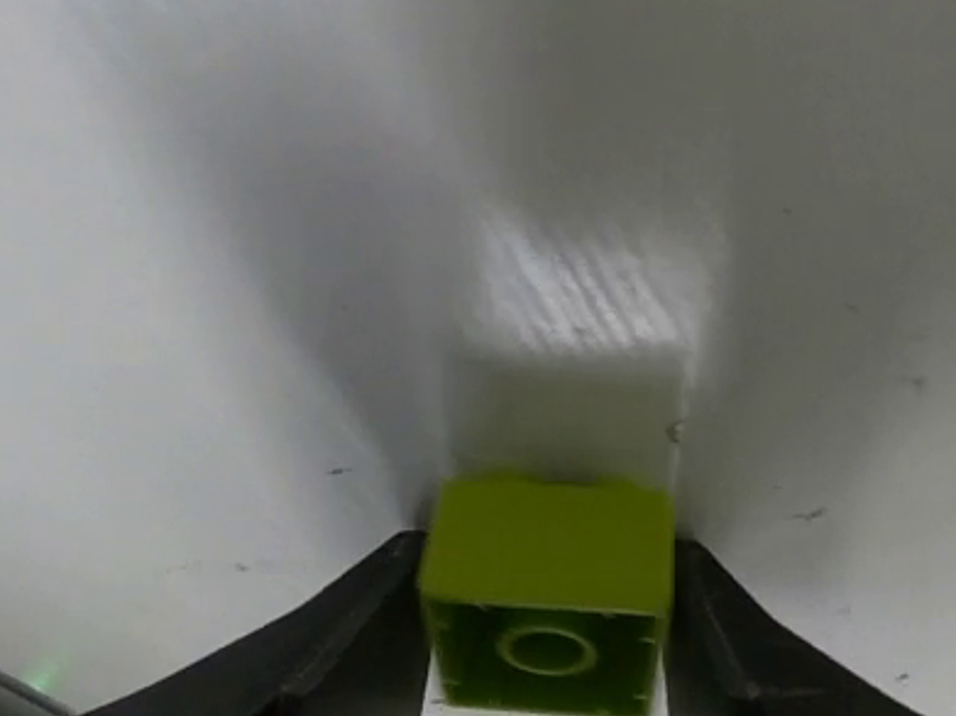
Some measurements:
Would you mind estimating how wide the lime-green plastic brick is? Answer: 32 mm.
Let me know the depth of the lime-green plastic brick. Answer: 124 mm.
